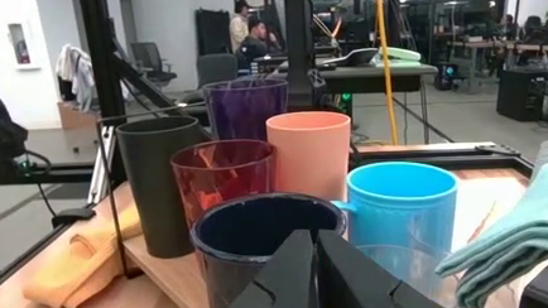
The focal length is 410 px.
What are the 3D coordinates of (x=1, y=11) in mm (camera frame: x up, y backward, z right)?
(1709, -5064, -3283)

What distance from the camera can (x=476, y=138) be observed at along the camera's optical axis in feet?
14.090

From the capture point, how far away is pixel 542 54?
191.28 inches

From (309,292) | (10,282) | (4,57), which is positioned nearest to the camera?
(309,292)

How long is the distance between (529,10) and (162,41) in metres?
4.894

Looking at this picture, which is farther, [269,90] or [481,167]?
[481,167]

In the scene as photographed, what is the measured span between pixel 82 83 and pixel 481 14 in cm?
511.0

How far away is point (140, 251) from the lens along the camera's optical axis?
43.1cm

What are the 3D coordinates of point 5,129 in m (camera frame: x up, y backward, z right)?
(0.047, -0.800, -0.518)

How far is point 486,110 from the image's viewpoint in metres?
5.368

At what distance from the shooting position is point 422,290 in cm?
30.5

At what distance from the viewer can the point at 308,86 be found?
0.716 metres

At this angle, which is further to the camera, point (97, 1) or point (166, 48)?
point (166, 48)

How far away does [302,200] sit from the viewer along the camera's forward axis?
310 millimetres

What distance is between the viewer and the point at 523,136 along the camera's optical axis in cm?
421.3

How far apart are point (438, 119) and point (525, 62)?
4.555 ft

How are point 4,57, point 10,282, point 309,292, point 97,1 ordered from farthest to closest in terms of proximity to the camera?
point 4,57 → point 97,1 → point 10,282 → point 309,292

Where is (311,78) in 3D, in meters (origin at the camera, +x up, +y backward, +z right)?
(0.130, -0.721, 0.065)

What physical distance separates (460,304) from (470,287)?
1.4 cm

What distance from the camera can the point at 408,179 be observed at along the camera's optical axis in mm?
361

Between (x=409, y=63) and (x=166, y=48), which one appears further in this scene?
(x=166, y=48)

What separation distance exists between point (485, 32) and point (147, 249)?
6.287m

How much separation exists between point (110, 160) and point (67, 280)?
15.03 inches
